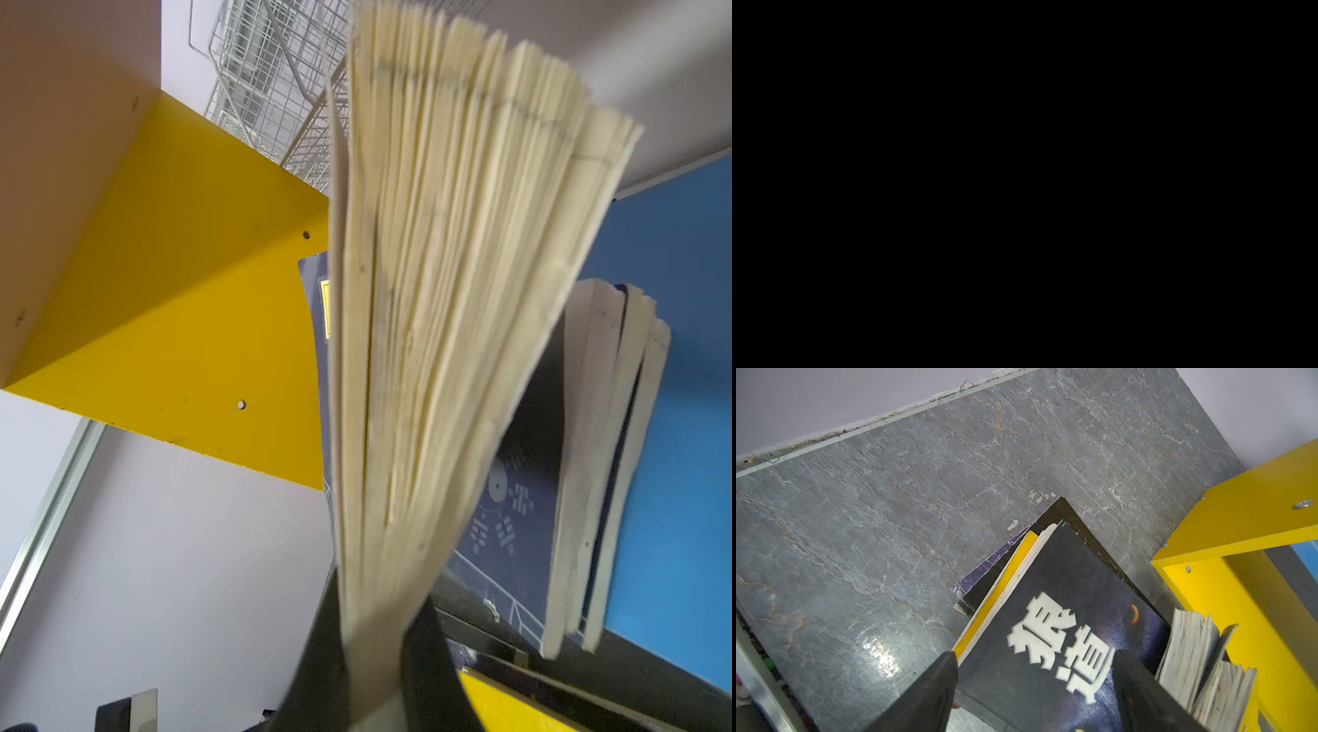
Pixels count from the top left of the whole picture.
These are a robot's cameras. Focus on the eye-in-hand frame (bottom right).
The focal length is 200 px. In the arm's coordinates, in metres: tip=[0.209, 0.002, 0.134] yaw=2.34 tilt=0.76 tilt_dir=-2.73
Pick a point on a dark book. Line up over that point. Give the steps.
Dark book: pixel (1050, 635)
Spot straight below the gripper: (1001, 641)
Offset right in the image ≈ 0.041 m
Offset up in the image ≈ 0.001 m
Image right, in the arm's axes = (cos(yaw), sin(yaw)) = (cos(2.34), sin(2.34)) = (-0.696, 0.718)
Image up, in the arm's axes = (-sin(yaw), cos(yaw)) = (-0.718, -0.696)
Move = offset right · image right + offset up · image up = 0.041 · (-0.696, 0.718) + 0.001 · (-0.718, -0.696) = (-0.029, 0.029) m
New position = tip + move = (0.209, 0.002) + (-0.029, 0.029) = (0.180, 0.031) m
Distance to move = √((-0.029)² + 0.029²) = 0.041 m
Already lined up (within 0.02 m)? 0.041 ≥ 0.02, so no
